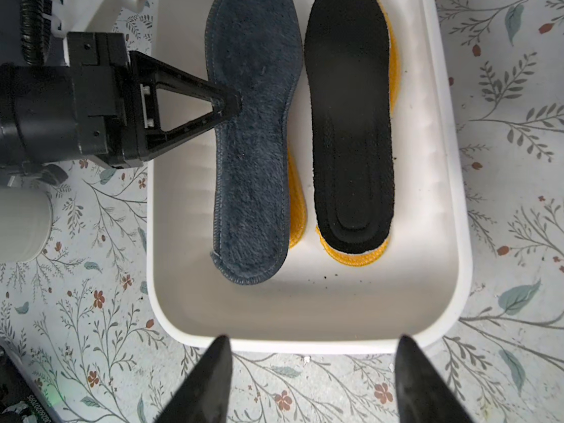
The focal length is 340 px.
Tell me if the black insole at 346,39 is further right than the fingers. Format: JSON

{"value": true}

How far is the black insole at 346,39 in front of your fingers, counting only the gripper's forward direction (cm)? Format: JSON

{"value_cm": 25.0}

